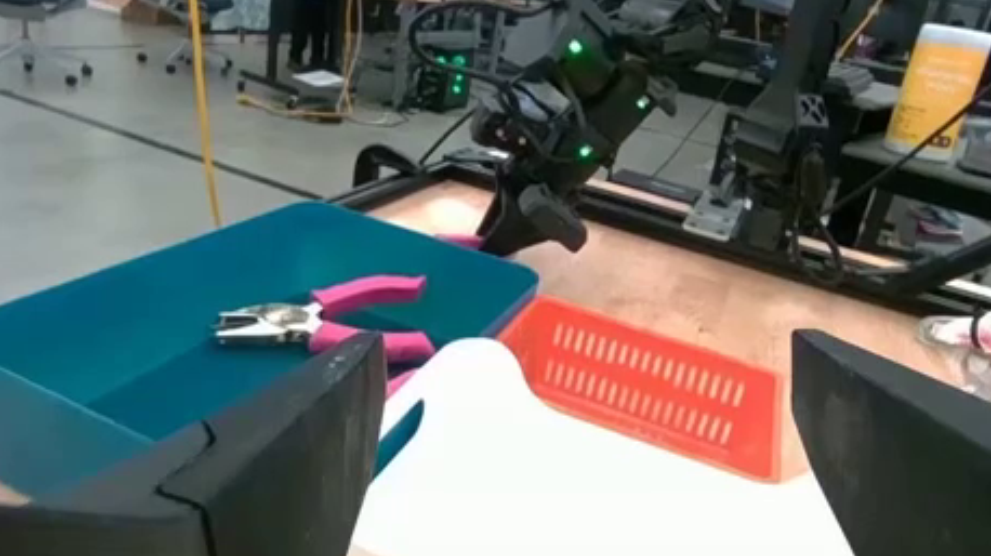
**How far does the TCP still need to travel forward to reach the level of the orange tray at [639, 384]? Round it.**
Close to 29 centimetres.

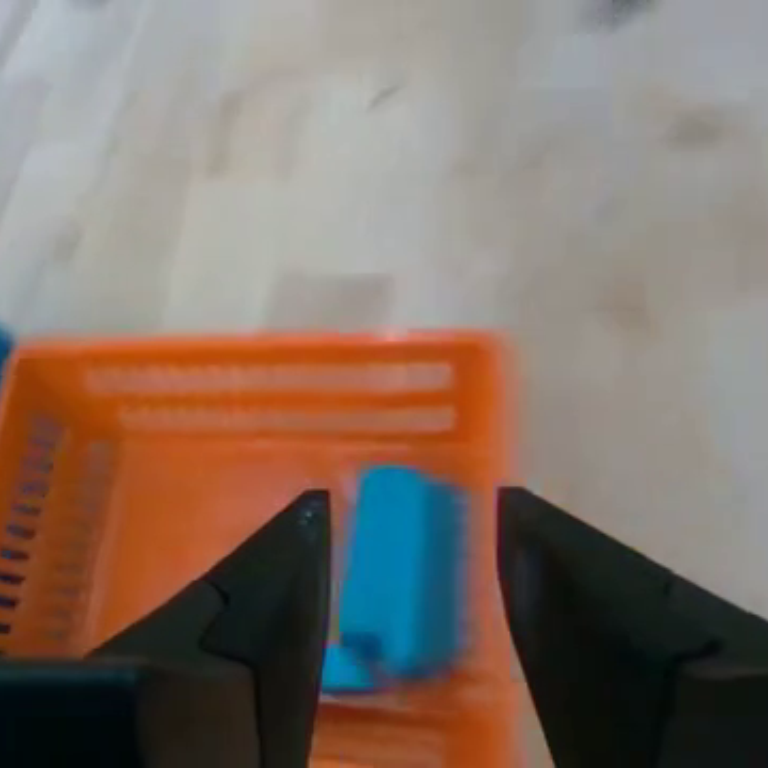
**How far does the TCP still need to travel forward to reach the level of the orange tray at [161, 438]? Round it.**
Close to 13 centimetres.

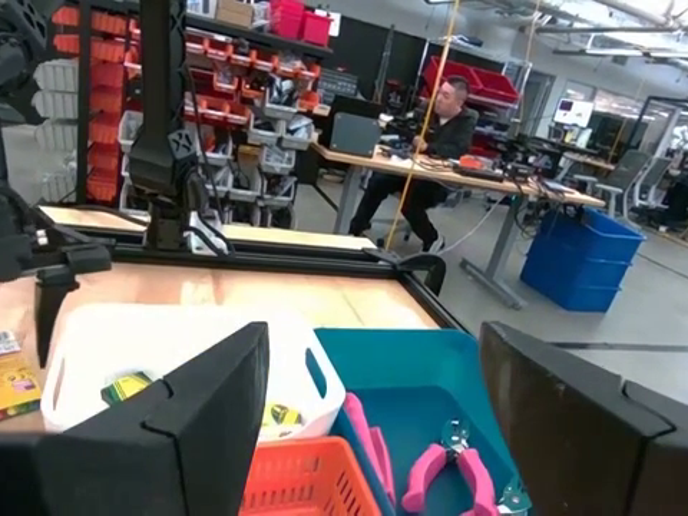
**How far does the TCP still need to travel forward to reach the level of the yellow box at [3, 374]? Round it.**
Close to 23 centimetres.

